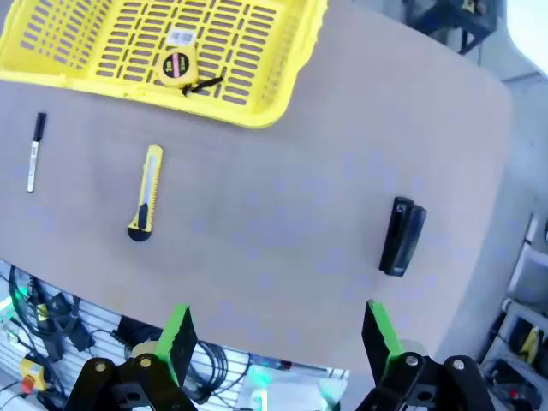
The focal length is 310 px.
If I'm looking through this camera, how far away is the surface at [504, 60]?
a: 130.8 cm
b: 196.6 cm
a: 130.8 cm
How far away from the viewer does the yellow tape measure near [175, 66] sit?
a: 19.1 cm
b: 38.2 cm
b: 38.2 cm
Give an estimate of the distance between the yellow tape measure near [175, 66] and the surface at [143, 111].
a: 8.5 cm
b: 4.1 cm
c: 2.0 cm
a: 8.5 cm
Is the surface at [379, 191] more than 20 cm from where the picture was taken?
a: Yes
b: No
a: Yes
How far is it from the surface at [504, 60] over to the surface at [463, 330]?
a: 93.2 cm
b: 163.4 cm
b: 163.4 cm
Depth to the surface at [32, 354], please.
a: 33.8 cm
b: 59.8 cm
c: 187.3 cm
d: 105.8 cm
b: 59.8 cm
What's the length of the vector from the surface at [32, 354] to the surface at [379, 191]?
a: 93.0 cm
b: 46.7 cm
a: 93.0 cm
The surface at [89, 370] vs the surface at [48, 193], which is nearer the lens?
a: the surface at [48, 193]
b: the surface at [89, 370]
b: the surface at [89, 370]
